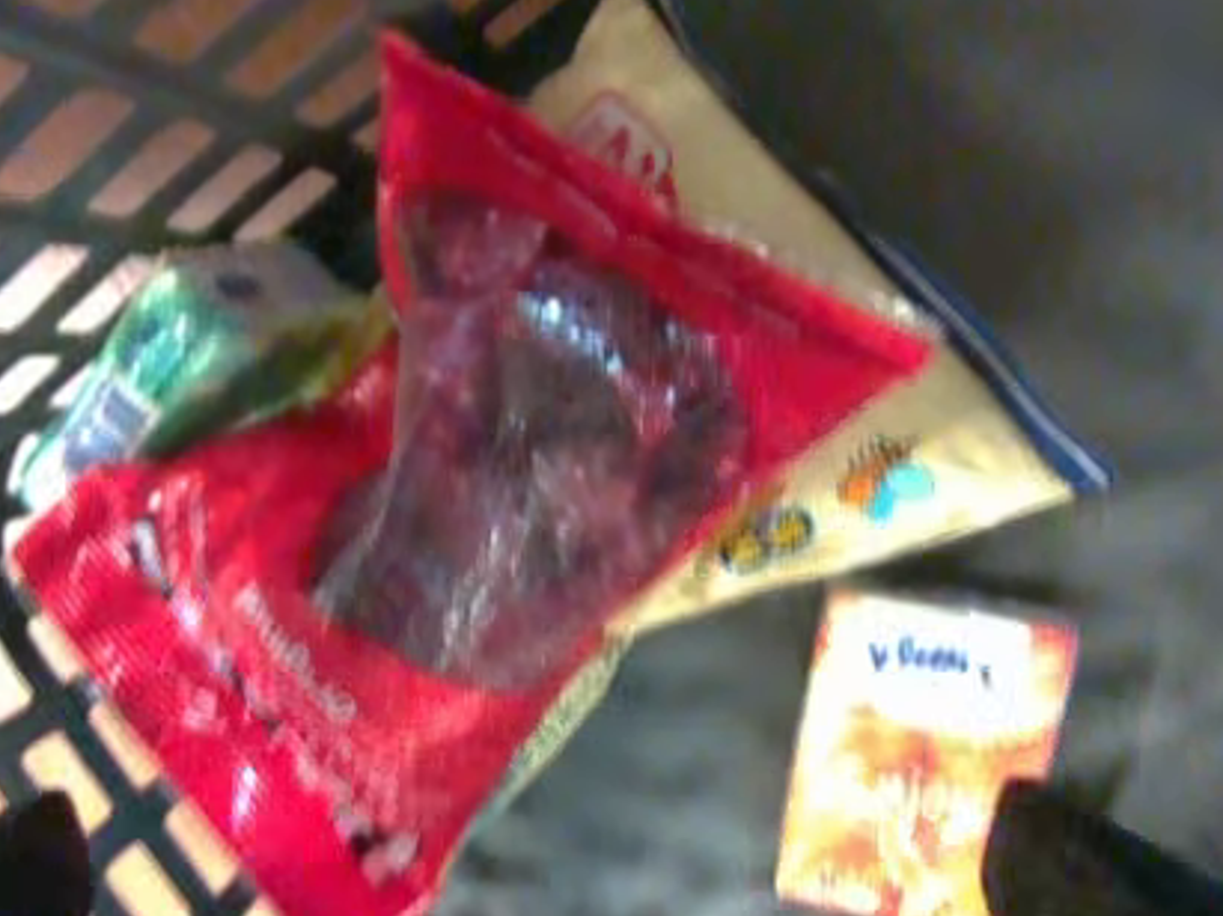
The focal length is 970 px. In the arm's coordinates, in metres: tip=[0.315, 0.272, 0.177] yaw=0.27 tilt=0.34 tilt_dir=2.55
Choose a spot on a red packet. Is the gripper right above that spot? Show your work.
Red packet: pixel (486, 524)
Going straight down, the gripper lands at: (638, 603)
Error right in the image ≈ -0.025 m
Error up in the image ≈ 0.014 m
Image right, in the arm's axes = (cos(yaw), sin(yaw)) = (cos(0.27), sin(0.27)) = (0.964, 0.267)
Image up, in the arm's axes = (-sin(yaw), cos(yaw)) = (-0.267, 0.964)
Move = error right × image right + error up × image up = -0.025 × (0.964, 0.267) + 0.014 × (-0.267, 0.964) = (-0.028, 0.007) m
Target = tip + move = (0.315, 0.272) + (-0.028, 0.007) = (0.287, 0.279) m
Length of the move = √((-0.028)² + 0.007²) = 0.029 m
Lined up (within 0.02 m)? 0.029 ≥ 0.02, so no
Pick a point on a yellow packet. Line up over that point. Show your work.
Yellow packet: pixel (900, 438)
Going straight down, the gripper lands at: (638, 603)
Error right in the image ≈ 0.044 m
Error up in the image ≈ 0.028 m
Image right, in the arm's axes = (cos(yaw), sin(yaw)) = (cos(0.27), sin(0.27)) = (0.964, 0.267)
Image up, in the arm's axes = (-sin(yaw), cos(yaw)) = (-0.267, 0.964)
Move = error right × image right + error up × image up = 0.044 × (0.964, 0.267) + 0.028 × (-0.267, 0.964) = (0.035, 0.039) m
Target = tip + move = (0.315, 0.272) + (0.035, 0.039) = (0.350, 0.311) m
Length of the move = √(0.035² + 0.039²) = 0.052 m
Lined up to begin with (within 0.02 m)? 0.052 ≥ 0.02, so no
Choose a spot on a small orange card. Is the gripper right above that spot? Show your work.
Small orange card: pixel (926, 762)
Going straight down, the gripper lands at: (638, 603)
Error right in the image ≈ 0.058 m
Error up in the image ≈ -0.044 m
Image right, in the arm's axes = (cos(yaw), sin(yaw)) = (cos(0.27), sin(0.27)) = (0.964, 0.267)
Image up, in the arm's axes = (-sin(yaw), cos(yaw)) = (-0.267, 0.964)
Move = error right × image right + error up × image up = 0.058 × (0.964, 0.267) + (-0.044) × (-0.267, 0.964) = (0.068, -0.027) m
Target = tip + move = (0.315, 0.272) + (0.068, -0.027) = (0.383, 0.245) m
Length of the move = √(0.068² + (-0.027)²) = 0.073 m
Lined up (within 0.02 m)? 0.073 ≥ 0.02, so no
